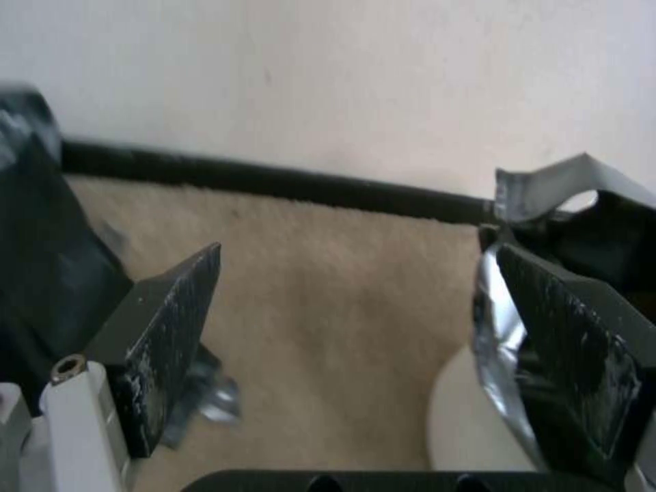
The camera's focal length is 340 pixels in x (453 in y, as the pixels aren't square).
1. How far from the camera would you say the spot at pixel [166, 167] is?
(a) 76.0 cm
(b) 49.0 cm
(b)
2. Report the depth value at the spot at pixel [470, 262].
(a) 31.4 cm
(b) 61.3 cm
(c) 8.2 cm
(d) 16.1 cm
(b)
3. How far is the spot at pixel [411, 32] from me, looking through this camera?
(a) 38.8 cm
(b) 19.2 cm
(a)
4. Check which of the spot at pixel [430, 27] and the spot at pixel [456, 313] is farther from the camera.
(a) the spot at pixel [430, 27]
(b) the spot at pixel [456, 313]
(b)
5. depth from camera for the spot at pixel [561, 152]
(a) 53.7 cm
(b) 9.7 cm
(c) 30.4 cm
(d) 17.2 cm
(a)
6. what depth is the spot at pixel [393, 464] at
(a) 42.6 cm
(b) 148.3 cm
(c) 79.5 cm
(a)
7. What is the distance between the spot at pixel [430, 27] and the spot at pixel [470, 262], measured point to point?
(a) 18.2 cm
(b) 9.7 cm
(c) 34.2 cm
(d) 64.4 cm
(c)
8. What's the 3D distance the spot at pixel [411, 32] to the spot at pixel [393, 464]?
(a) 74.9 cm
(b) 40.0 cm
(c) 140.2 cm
(b)
